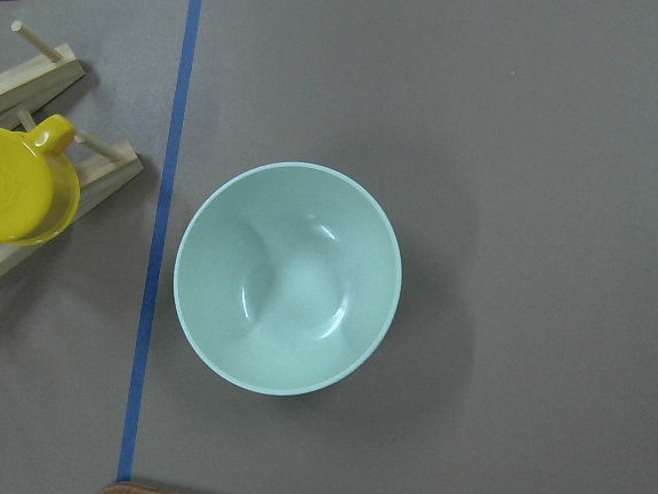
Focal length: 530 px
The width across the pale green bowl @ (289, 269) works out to 0.134 m.
